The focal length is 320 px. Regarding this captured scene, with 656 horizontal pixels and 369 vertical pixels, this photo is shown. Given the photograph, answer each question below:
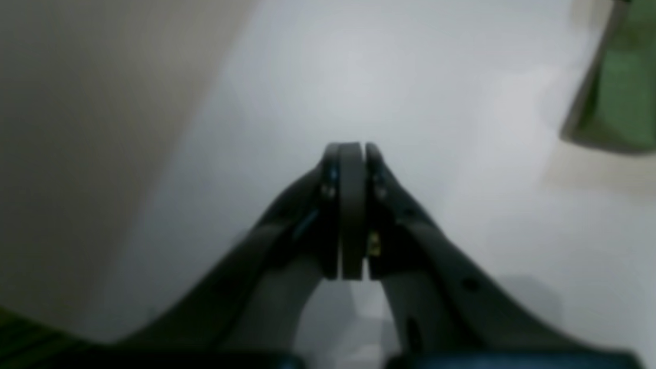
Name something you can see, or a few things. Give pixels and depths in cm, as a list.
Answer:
- shirt [655, 70]: 14.1 cm

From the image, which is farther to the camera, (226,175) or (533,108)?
(226,175)

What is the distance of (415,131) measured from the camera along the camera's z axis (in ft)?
0.57

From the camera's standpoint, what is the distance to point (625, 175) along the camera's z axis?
14.6 cm

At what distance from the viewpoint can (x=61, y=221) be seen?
0.808ft

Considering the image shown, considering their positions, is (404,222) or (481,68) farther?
(481,68)

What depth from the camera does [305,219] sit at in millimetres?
83

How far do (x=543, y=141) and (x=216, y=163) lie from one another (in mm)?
191

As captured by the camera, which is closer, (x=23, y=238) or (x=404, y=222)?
(x=404, y=222)

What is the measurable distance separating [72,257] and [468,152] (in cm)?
28.2

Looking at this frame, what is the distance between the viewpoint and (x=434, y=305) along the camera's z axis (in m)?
0.06

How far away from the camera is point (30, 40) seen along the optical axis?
24.7 centimetres

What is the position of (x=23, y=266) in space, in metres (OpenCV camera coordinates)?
(-0.232, 0.063, 0.258)

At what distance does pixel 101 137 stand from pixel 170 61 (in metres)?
0.07

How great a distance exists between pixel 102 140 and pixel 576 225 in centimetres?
29.9

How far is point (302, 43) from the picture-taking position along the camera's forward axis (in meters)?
0.19

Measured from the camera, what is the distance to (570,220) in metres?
0.15

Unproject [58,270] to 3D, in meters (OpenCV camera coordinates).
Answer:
(-0.200, 0.064, 0.250)
